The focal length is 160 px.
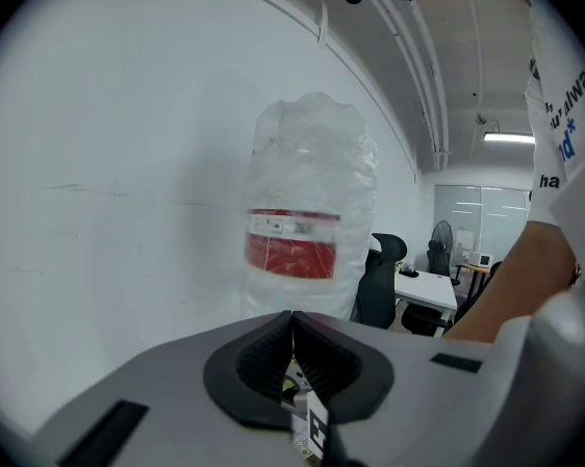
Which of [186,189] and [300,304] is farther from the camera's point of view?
[186,189]

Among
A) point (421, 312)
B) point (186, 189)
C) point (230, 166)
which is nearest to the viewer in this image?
point (186, 189)

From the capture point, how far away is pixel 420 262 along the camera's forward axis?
2.73 m

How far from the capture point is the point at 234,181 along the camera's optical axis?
0.34 m

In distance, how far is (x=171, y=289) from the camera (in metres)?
0.27

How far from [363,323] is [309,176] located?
0.75 metres

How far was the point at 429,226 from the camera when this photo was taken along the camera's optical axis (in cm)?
274.9

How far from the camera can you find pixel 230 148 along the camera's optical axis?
0.33m

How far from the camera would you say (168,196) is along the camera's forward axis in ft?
0.83

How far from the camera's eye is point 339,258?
0.726 feet

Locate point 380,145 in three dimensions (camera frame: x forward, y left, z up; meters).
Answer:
(0.938, -0.618, 0.622)

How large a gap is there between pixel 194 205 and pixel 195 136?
151 millimetres

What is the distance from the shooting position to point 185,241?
0.28 m

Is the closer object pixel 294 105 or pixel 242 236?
pixel 294 105

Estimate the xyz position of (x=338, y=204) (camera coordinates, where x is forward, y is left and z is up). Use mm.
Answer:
(205, -62, 39)

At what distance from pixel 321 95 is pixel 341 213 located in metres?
0.17
